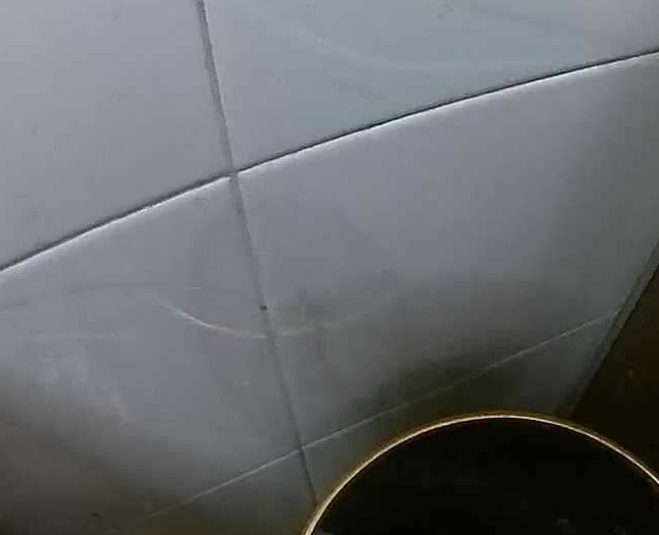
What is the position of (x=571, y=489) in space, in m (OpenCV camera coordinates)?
(0.140, 0.129, 0.415)

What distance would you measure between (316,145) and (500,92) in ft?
0.225

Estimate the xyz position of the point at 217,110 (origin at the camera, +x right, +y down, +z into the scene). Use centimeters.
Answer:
(-3.3, -4.6, 22.0)

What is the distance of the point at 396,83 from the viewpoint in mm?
239

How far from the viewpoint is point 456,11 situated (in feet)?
0.733

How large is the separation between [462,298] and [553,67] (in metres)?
0.145

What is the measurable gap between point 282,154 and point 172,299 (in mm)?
72

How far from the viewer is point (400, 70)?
0.774 feet

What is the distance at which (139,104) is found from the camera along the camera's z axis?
0.676ft

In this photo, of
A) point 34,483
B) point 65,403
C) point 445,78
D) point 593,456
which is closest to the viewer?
point 445,78

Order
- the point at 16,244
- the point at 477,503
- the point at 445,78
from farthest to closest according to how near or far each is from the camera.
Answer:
the point at 477,503 > the point at 445,78 > the point at 16,244

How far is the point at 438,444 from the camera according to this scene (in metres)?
0.403

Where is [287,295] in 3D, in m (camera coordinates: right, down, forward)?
(-0.017, 0.011, 0.309)

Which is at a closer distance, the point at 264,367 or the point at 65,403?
the point at 65,403

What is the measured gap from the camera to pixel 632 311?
0.465m

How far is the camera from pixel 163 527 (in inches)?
17.46

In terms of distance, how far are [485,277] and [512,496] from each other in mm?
163

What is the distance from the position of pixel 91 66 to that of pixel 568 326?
0.352 metres

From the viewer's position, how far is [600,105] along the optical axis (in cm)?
28.8

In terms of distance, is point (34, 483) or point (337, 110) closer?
point (337, 110)

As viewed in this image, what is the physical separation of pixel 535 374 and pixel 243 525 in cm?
22.6

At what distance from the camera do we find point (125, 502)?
1.297 ft

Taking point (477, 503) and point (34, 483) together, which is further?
point (477, 503)
